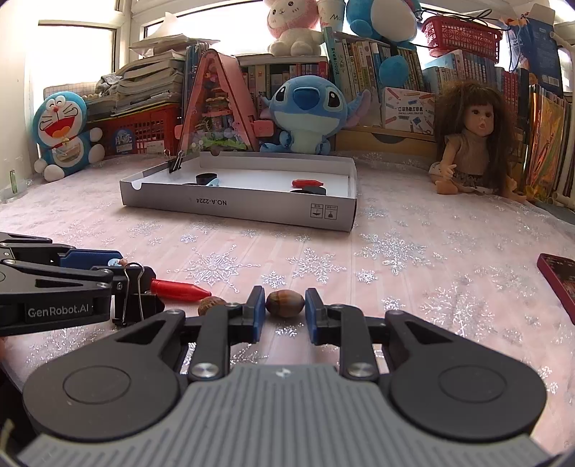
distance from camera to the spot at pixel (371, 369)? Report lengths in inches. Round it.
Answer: 2 inches from the camera.
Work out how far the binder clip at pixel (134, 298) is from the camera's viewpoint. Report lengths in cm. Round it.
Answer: 14 centimetres.
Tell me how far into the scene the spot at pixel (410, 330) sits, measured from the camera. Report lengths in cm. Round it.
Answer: That's 8 centimetres.
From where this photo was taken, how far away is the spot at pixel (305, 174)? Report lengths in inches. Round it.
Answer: Somewhere near 18 inches.
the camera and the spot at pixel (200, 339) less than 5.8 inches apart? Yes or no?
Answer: Yes.
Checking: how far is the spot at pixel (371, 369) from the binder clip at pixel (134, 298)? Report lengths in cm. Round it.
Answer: Close to 14 centimetres.
